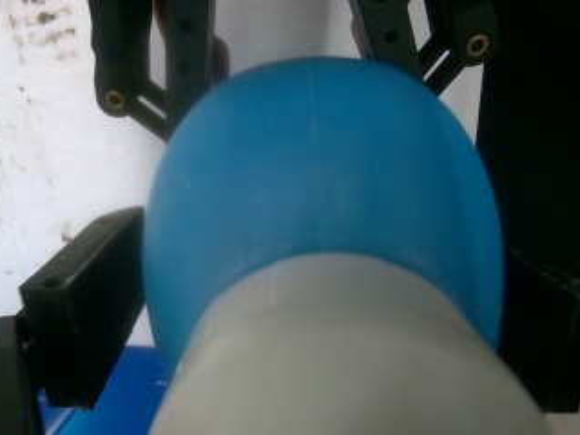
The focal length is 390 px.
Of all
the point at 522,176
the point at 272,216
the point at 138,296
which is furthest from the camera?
the point at 522,176

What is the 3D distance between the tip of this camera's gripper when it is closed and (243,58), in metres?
0.143

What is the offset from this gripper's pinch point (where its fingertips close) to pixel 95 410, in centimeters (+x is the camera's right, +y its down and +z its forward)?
(-11.4, 10.6, 10.7)

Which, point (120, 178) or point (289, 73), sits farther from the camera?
point (120, 178)

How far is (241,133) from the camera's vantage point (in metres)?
0.071

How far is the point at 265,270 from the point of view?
6.3 cm

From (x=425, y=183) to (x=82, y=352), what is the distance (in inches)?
2.76

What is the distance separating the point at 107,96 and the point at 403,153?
0.261 feet

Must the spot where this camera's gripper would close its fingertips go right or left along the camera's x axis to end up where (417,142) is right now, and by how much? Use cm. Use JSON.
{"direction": "right", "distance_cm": 2.3}

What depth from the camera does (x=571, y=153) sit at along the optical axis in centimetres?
32.2

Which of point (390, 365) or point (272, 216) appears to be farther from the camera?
point (272, 216)

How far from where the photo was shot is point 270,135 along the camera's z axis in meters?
0.070

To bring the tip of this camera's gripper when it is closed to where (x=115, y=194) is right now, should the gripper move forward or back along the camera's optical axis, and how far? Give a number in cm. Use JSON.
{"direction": "forward", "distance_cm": 13.0}

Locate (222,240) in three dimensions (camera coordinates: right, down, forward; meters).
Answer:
(-0.012, 0.004, 0.068)

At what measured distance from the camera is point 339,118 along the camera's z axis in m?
0.071

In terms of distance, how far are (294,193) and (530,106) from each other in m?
0.328

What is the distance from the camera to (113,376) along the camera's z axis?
9.82 inches

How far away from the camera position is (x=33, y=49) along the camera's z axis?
0.217m

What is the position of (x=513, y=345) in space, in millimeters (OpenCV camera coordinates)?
(46, 26, 85)

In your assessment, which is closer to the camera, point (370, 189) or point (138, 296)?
point (370, 189)

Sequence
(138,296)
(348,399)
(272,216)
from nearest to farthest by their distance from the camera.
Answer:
(348,399) < (272,216) < (138,296)

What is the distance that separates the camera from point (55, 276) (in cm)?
7.0

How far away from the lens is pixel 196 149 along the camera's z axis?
0.073m

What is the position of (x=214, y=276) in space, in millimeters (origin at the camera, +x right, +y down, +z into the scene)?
(-13, 10, 68)

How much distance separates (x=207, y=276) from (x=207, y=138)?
2.6cm

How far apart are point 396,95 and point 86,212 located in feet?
0.766

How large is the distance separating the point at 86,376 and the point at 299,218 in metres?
0.052
